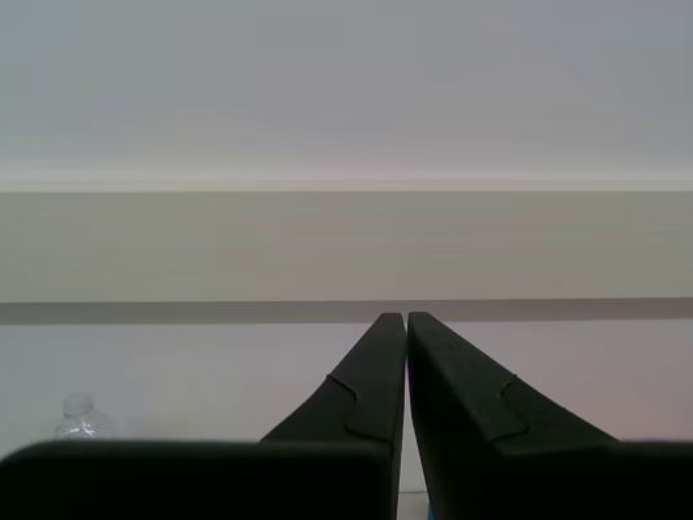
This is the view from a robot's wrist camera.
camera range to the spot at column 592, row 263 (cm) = 47
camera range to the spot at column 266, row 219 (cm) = 45
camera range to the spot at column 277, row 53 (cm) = 42
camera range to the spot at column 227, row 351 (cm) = 51
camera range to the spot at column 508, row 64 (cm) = 42
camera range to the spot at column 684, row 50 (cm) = 42
